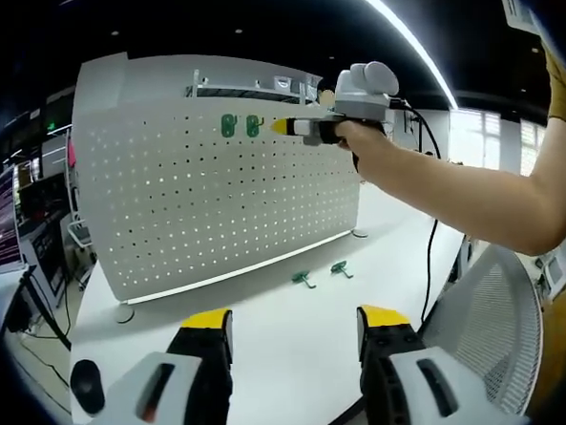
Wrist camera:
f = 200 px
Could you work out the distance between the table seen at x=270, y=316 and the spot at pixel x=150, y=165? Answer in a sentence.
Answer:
The table seen at x=270, y=316 and the spot at pixel x=150, y=165 sit about 13.0 in from each other.
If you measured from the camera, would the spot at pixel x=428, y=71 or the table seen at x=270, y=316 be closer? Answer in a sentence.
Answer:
Of the spot at pixel x=428, y=71 and the table seen at x=270, y=316, the lower depth value goes to the table seen at x=270, y=316.
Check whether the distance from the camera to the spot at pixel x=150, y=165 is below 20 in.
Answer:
Yes.
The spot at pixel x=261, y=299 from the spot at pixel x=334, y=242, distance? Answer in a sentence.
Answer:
The distance from the spot at pixel x=261, y=299 to the spot at pixel x=334, y=242 is 12.1 in.
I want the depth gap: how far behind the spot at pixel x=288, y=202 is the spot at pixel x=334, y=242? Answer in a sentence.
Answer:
The spot at pixel x=334, y=242 sits deeper in the scene than the spot at pixel x=288, y=202, by 4.6 in.
